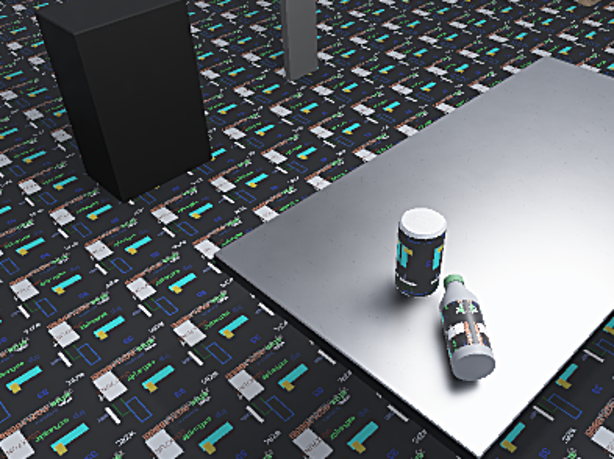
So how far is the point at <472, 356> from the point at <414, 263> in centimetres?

16.2

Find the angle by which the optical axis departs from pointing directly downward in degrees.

50

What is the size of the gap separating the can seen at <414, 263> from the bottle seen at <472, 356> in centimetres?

0.9

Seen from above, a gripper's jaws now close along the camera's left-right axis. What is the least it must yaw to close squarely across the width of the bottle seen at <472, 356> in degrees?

2

